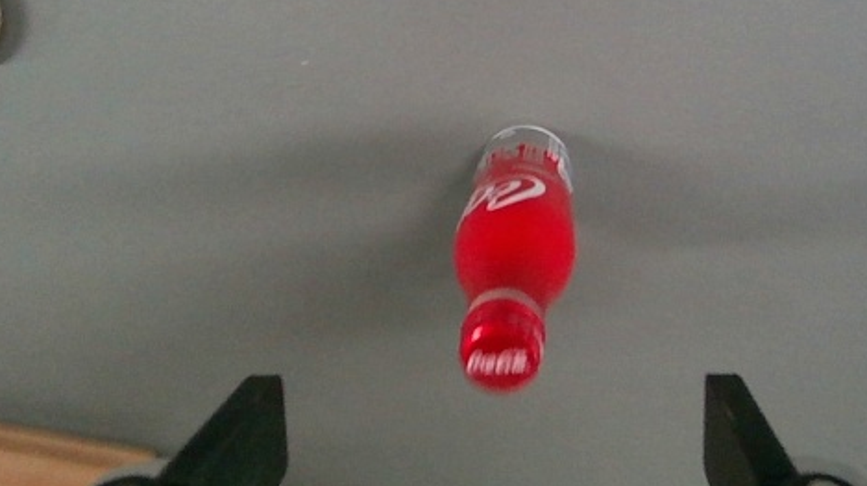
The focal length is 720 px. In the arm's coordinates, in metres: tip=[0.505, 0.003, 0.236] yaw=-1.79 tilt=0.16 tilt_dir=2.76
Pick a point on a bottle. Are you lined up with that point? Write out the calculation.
Bottle: at (518, 263)
Going straight down, the gripper lands at: (517, 174)
Gap right in the picture ≈ 0.002 m
Gap up in the picture ≈ -0.018 m
Picture right, in the arm's axes = (cos(yaw), sin(yaw)) = (cos(-1.79), sin(-1.79)) = (-0.217, -0.976)
Picture up, in the arm's axes = (-sin(yaw), cos(yaw)) = (0.976, -0.217)
Move = gap right · picture right + gap up · picture up = 0.002 · (-0.217, -0.976) + (-0.018) · (0.976, -0.217) = (-0.018, 0.002) m
Target = tip + move = (0.505, 0.003) + (-0.018, 0.002) = (0.487, 0.005) m
Distance to move = √((-0.018)² + 0.002²) = 0.018 m
Lined up (within 0.02 m)? 0.018 < 0.02, so yes
